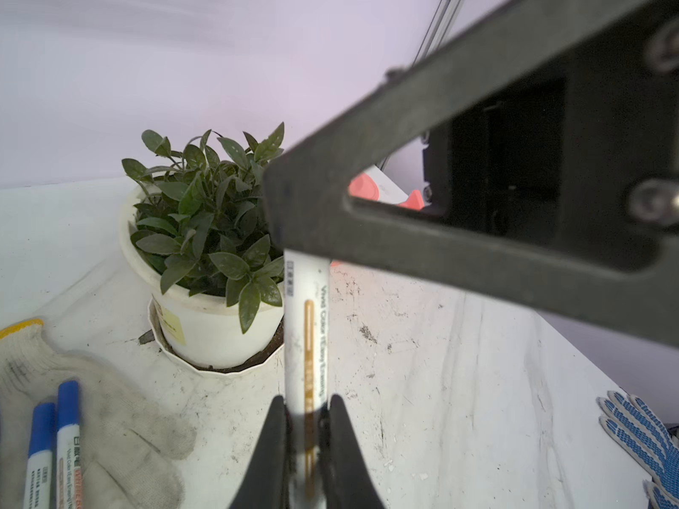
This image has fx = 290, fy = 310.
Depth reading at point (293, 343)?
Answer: 83 millimetres
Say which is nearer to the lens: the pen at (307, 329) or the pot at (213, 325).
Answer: the pen
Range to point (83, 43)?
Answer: 293 millimetres
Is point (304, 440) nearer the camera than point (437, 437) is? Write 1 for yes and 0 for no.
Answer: 1
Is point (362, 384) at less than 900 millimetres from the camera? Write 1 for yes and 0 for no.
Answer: 1
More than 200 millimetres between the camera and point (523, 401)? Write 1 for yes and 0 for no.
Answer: 1
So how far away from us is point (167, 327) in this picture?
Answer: 243 millimetres
